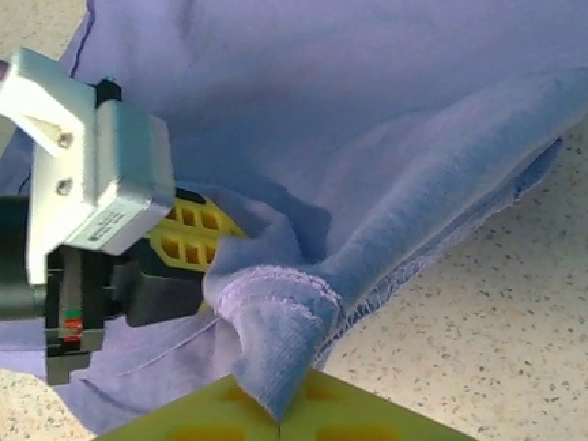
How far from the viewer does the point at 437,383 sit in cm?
27.5

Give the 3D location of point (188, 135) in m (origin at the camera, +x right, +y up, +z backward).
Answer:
(-0.076, 0.061, -0.378)

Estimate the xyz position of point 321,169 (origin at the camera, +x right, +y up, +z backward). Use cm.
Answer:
(1.7, 3.1, -32.3)

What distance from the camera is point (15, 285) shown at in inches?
8.48

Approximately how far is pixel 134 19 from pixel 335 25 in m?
0.182

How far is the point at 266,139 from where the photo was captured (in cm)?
35.1

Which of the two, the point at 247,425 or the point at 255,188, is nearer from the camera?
the point at 247,425

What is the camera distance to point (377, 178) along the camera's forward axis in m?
0.297

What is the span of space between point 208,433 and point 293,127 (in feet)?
0.947

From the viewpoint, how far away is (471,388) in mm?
268

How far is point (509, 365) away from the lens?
26.5 centimetres

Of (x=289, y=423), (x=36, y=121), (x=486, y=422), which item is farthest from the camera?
(x=486, y=422)

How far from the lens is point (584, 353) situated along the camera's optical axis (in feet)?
0.836

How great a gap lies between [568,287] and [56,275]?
0.235m

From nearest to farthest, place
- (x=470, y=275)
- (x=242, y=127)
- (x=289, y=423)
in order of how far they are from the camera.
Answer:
(x=289, y=423) → (x=470, y=275) → (x=242, y=127)

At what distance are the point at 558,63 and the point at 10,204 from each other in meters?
0.286

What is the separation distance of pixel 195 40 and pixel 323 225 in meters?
0.198

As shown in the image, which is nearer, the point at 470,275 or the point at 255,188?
the point at 470,275

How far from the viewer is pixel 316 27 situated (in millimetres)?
366

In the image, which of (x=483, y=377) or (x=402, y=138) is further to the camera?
(x=402, y=138)

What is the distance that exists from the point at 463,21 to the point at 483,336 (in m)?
0.188

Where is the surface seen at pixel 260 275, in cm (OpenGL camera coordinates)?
(-0.6, -0.9, -9.1)

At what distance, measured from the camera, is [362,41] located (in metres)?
0.348
